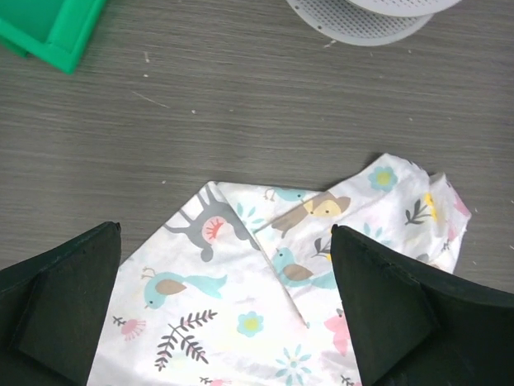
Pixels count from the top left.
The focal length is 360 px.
The camera sees the pale grey two-disc spool at pixel (353, 26) at a depth of 36 cm.
For the fingertips to be even with the white cloth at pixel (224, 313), the arm must advance 5 cm.
To bring the tool in line with the pale grey two-disc spool at pixel (353, 26), nudge it right.
